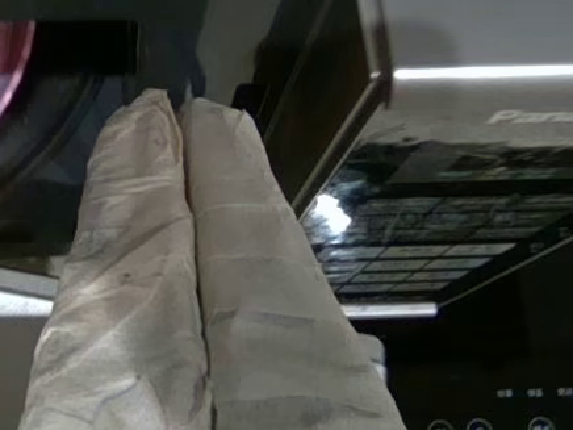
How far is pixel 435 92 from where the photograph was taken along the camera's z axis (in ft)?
0.682

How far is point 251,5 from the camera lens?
21.5 cm

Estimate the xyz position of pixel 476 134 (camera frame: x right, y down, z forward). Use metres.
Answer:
(0.047, -0.021, 0.235)

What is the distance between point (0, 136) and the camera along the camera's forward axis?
380 mm

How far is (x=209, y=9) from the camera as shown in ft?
0.699

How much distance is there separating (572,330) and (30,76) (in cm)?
30.1

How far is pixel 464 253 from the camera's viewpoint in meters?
0.347

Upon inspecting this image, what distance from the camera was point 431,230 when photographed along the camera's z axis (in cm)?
31.3

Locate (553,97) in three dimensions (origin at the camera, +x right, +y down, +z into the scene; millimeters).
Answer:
(60, -28, 216)

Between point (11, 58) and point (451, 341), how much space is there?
10.32 inches

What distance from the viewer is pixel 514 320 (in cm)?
47.3

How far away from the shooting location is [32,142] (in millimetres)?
379

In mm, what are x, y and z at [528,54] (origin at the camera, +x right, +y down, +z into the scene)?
(53, -37, 209)

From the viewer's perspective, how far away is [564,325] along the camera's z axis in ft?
1.566
